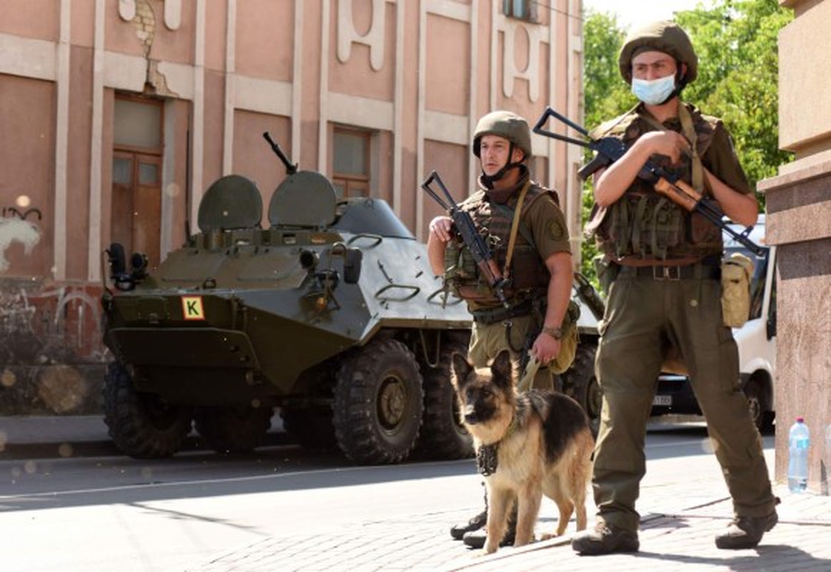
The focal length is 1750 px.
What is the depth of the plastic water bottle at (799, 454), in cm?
914.1
